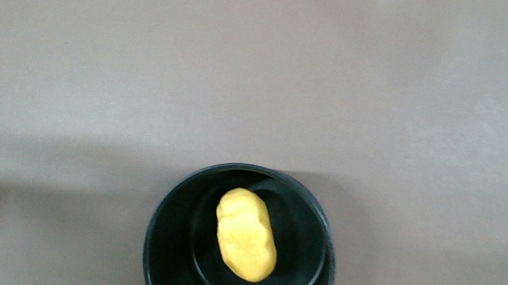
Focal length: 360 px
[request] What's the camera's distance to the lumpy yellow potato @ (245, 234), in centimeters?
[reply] Somewhere near 33.7 centimeters.
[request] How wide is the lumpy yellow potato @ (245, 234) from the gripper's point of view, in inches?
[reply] Looks like 2.0 inches.
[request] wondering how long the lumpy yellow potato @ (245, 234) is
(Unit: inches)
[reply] 3.5 inches.
